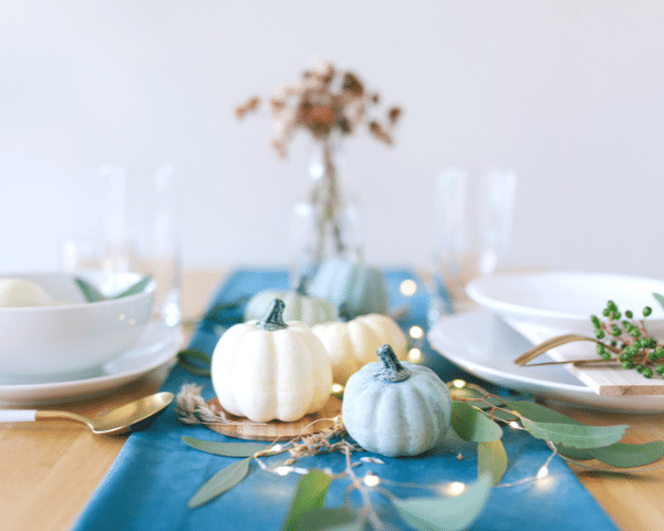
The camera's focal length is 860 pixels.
Is the glass vase @ (324,216) small enough across to fit a 4 inches opening?
[A] No [B] Yes
=> B
From end to end, how long is the glass vase @ (324,216)?
[A] 12 inches [B] 6 inches [C] 3 inches [D] 2 inches
=> B
Which sits closer to the camera, the glass vase @ (324,216) or the round wood slice @ (275,425), in this frame?
[A] the round wood slice [B] the glass vase
=> A
how long is the round wood slice @ (275,425) actually, not in the image
[A] 7 inches [B] 2 inches [C] 15 inches [D] 3 inches
=> D
I'd like to know which is nearer the camera: the dried flower arrangement @ (325,121) or the small decorative gourd @ (271,368).
[A] the dried flower arrangement [B] the small decorative gourd
=> B
how long is the thing, the clear drinking glass @ (143,231)
[A] 3 inches [B] 7 inches [C] 14 inches
=> B
Would you say the clear drinking glass @ (143,231) is wider than 2 inches?
[A] No [B] Yes
=> B
